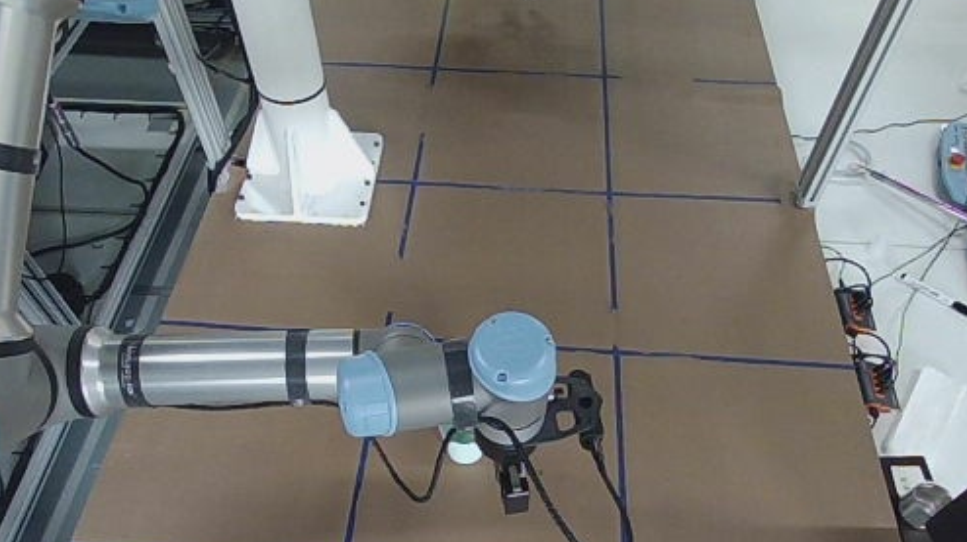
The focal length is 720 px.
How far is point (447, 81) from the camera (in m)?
1.694
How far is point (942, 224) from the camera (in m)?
1.568
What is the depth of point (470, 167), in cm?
151.3
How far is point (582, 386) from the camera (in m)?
0.772
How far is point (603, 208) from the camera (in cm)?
144.7
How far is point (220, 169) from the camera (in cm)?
143.4
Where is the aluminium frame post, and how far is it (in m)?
(872, 73), 1.184 m
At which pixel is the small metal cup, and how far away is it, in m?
(920, 503), 1.088 m
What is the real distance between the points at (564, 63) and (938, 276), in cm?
94.6
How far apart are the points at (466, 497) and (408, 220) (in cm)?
60.0
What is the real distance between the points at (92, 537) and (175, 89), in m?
0.787
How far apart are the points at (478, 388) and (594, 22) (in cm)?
154.2
